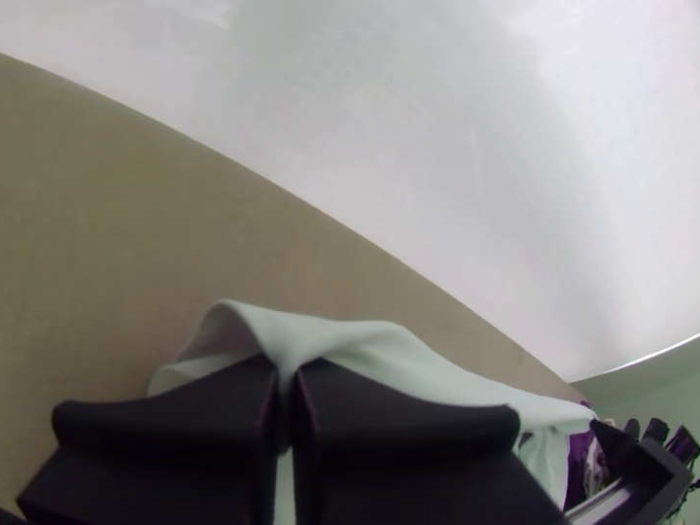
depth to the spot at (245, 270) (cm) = 17.2
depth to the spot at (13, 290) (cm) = 8.7
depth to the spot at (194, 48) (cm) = 22.9
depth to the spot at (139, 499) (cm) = 2.7
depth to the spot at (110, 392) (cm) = 10.5
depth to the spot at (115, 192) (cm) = 13.5
